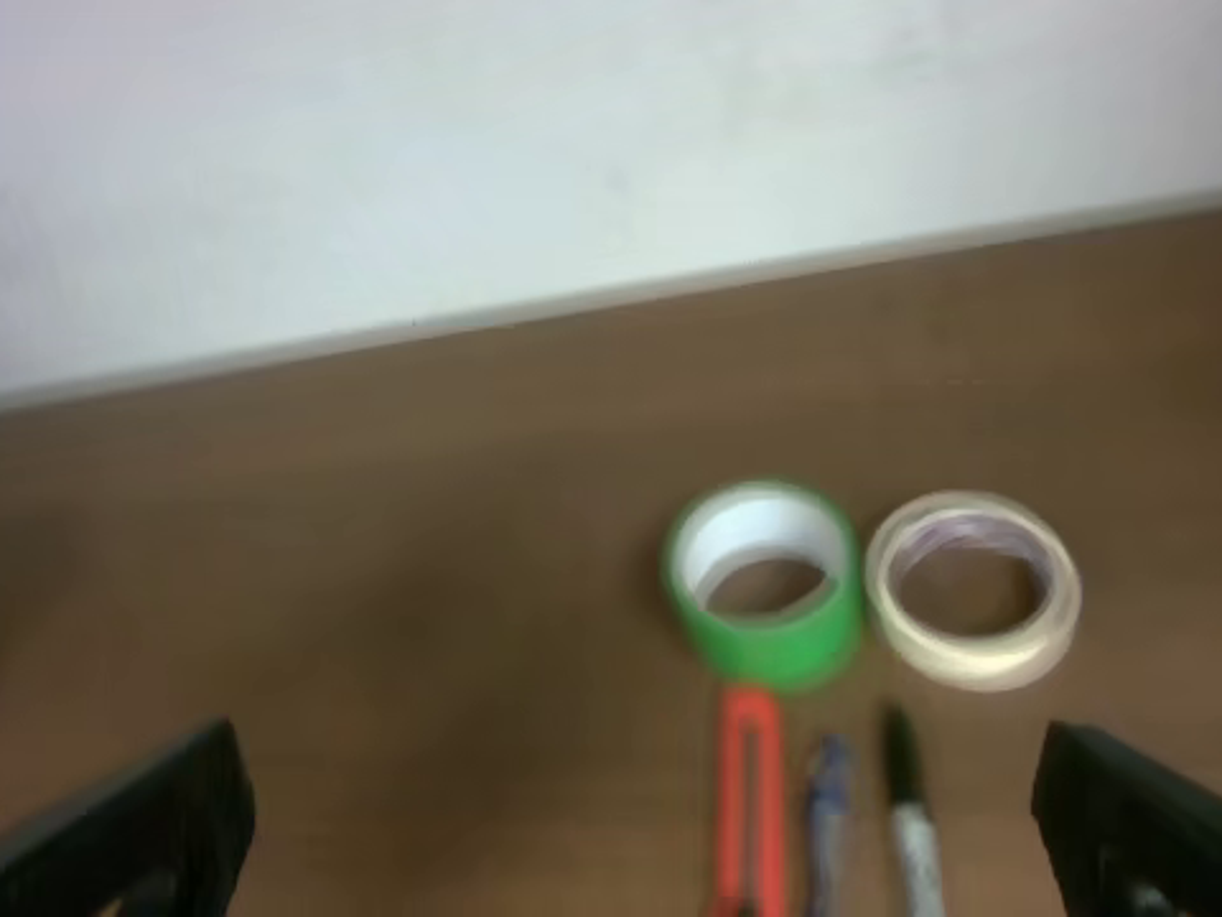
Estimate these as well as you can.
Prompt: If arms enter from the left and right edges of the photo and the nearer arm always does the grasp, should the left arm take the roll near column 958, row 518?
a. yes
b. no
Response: b

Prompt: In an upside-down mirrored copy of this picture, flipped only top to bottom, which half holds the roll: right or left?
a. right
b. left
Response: a

